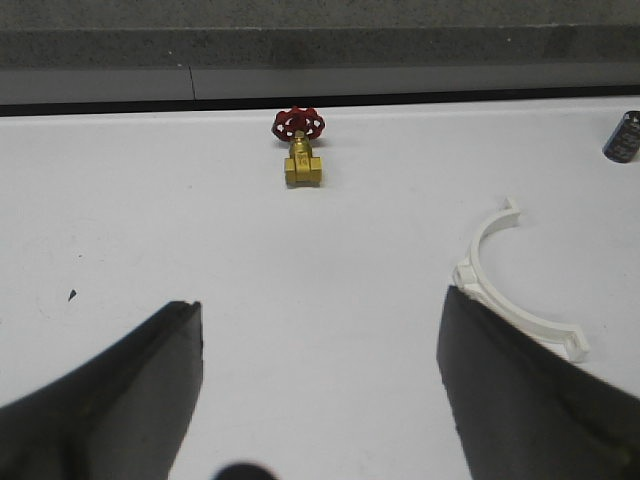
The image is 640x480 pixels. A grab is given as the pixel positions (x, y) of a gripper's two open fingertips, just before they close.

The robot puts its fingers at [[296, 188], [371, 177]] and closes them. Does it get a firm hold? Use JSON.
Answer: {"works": false, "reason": "slips"}

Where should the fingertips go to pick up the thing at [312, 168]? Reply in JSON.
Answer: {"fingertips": [[277, 152], [321, 148]]}

